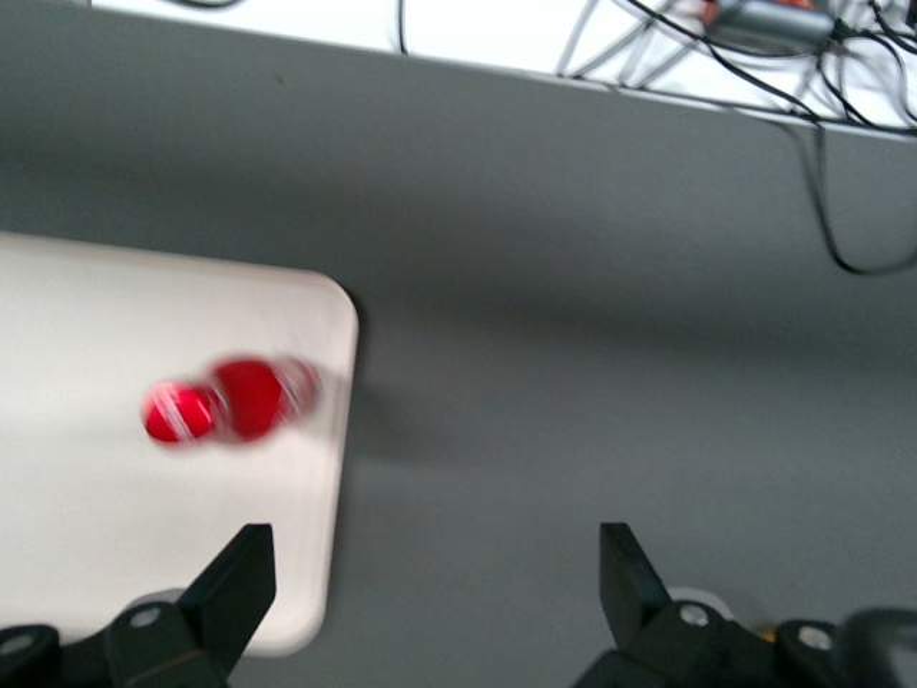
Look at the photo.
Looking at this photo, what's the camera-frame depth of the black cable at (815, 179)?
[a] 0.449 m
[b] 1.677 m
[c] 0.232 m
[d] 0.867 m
a
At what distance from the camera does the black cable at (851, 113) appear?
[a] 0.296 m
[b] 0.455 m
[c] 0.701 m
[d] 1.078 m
b
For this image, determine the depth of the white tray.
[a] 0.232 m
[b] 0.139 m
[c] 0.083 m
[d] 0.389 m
d
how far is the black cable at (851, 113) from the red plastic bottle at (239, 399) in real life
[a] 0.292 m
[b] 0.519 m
b
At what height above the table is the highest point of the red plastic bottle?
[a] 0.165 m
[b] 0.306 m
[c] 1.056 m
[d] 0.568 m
a
